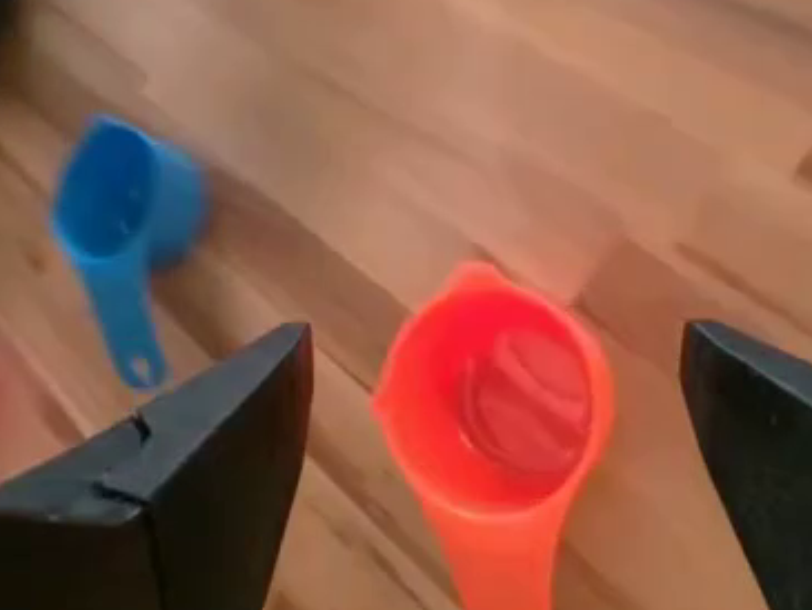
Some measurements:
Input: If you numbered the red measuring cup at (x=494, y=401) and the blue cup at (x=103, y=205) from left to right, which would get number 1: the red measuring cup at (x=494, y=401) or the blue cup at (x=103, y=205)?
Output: The blue cup.
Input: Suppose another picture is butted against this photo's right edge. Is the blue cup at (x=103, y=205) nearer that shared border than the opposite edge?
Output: No.
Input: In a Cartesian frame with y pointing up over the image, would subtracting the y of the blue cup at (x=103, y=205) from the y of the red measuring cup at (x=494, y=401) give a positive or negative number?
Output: Negative.
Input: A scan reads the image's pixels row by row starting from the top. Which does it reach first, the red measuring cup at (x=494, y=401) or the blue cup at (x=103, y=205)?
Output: The blue cup.
